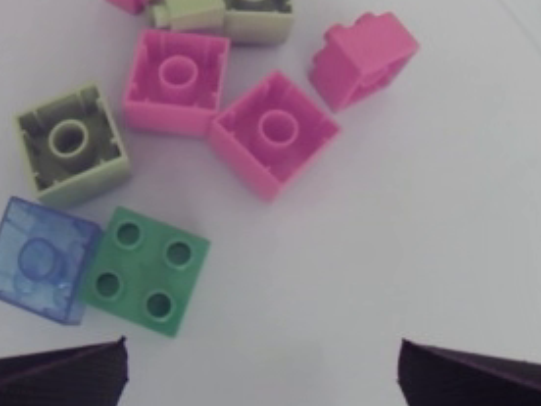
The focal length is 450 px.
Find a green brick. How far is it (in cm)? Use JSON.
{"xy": [149, 257], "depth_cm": 12.9}
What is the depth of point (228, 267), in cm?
15.1
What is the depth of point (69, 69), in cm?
15.6
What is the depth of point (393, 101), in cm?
17.8
